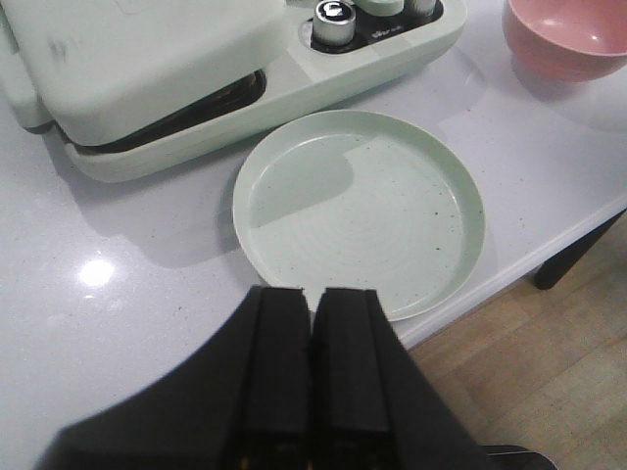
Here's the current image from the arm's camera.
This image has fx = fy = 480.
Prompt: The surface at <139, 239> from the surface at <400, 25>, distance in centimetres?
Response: A straight line from the surface at <139, 239> to the surface at <400, 25> would be 27.0 centimeters long.

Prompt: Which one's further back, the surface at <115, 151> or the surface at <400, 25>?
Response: Of the surface at <115, 151> and the surface at <400, 25>, the one farther from the camera is the surface at <400, 25>.

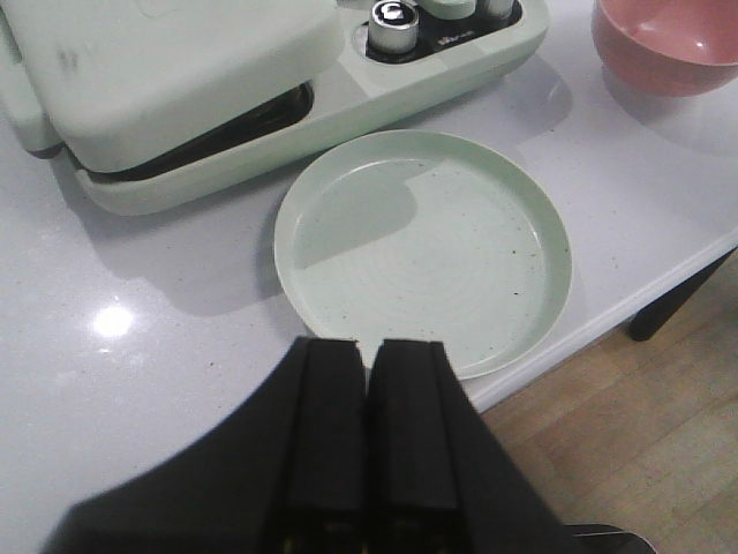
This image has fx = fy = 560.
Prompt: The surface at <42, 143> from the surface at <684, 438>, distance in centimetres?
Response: A straight line from the surface at <42, 143> to the surface at <684, 438> would be 119.2 centimeters long.

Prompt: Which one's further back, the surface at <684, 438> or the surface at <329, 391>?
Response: Of the surface at <684, 438> and the surface at <329, 391>, the one farther from the camera is the surface at <684, 438>.

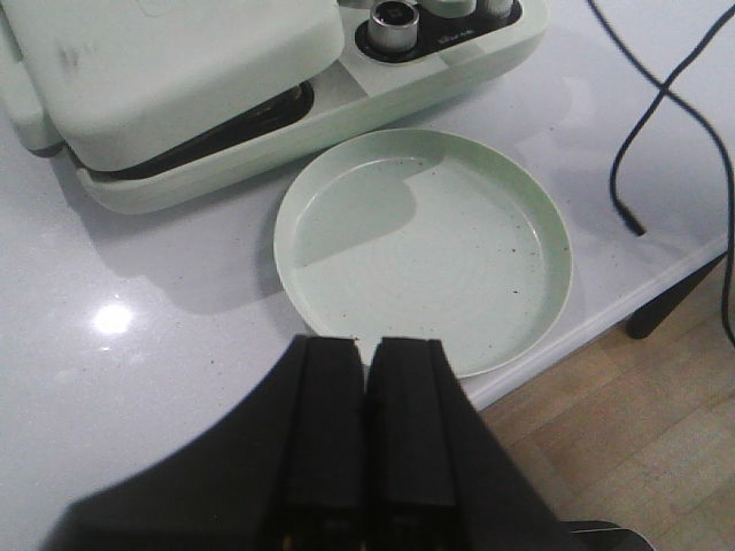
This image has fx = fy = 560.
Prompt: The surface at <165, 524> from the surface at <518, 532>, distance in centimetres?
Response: A straight line from the surface at <165, 524> to the surface at <518, 532> would be 4.0 centimeters long.

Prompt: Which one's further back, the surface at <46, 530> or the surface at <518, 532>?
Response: Of the surface at <46, 530> and the surface at <518, 532>, the one farther from the camera is the surface at <46, 530>.

